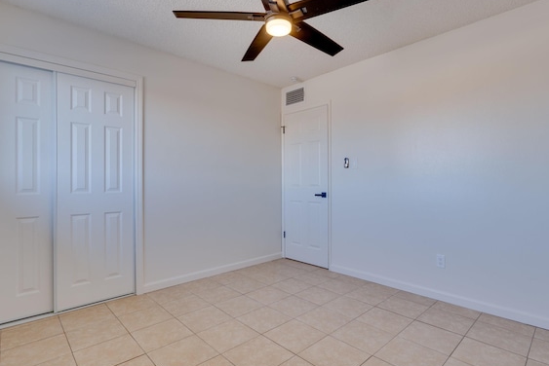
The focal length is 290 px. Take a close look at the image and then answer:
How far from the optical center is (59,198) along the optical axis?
2.48 metres

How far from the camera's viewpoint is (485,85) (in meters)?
2.42

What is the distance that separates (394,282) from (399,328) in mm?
870

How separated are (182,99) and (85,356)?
95.3 inches

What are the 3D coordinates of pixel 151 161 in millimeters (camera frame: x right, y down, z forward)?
(-1238, -223, 2981)

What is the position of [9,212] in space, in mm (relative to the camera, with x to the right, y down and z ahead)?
(-2043, 228, 2304)

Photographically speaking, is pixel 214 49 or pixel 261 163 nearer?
pixel 214 49

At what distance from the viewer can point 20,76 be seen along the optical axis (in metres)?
2.34

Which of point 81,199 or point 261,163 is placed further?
point 261,163

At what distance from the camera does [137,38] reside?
2.78 metres

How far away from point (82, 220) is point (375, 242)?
2.86m

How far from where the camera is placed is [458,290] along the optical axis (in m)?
2.58

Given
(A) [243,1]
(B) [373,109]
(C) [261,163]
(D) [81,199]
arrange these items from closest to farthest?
(A) [243,1] → (D) [81,199] → (B) [373,109] → (C) [261,163]

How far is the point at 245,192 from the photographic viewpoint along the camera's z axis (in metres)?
3.79

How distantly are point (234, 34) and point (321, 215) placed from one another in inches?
89.1

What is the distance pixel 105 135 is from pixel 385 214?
2.85 m

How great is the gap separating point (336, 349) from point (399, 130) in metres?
2.13

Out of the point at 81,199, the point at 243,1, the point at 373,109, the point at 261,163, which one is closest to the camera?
the point at 243,1

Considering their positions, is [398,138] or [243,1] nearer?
[243,1]

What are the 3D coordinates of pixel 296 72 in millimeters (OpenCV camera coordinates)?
(278, -1360, 3577)

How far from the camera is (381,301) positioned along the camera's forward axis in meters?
2.69

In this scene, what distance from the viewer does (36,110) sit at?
240cm

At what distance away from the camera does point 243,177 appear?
3771 mm
